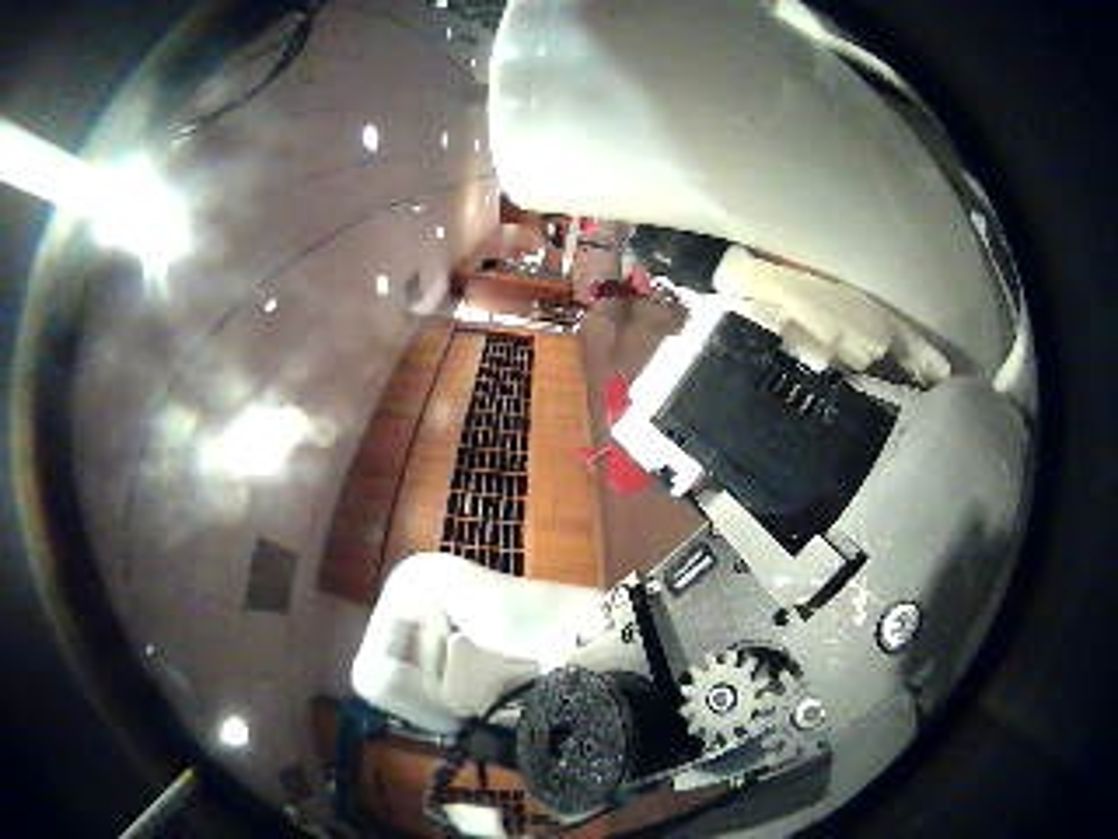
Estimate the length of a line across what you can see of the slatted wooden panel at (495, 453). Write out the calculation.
True span ≈ 80.2 cm
Edge pixels: (460, 451), (527, 455)
Apparent span = √((527 - 460)² + (455 - 451)²) = 67 px
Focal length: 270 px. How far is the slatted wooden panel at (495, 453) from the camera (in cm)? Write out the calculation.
Depth = focal length × true span / apparent span = 270 × 80.2 / 67 = 323.2 cm
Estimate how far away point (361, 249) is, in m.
2.053
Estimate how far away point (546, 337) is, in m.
4.660
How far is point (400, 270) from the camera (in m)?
2.944
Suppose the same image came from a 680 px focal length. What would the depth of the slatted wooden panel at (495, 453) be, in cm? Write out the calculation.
Depth = focal length × true span / apparent span = 680 × 80.2 / 67 = 814.0 cm
